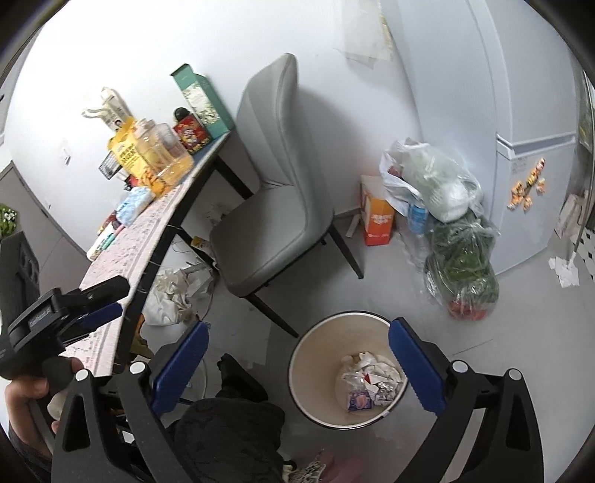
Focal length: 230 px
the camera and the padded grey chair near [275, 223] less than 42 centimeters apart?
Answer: no
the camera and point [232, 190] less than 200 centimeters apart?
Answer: yes
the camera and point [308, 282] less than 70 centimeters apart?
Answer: no
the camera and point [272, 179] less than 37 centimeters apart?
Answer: no
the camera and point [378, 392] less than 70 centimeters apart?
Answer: yes
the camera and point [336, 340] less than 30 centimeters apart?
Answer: no
